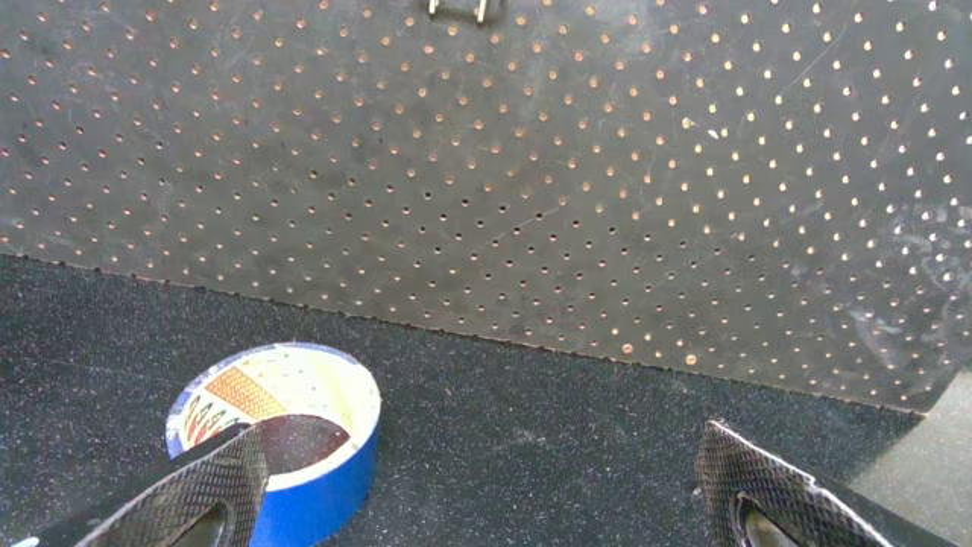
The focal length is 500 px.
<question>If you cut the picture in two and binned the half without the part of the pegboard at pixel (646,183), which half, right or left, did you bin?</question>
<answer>left</answer>
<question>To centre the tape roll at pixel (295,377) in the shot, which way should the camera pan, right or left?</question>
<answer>left</answer>
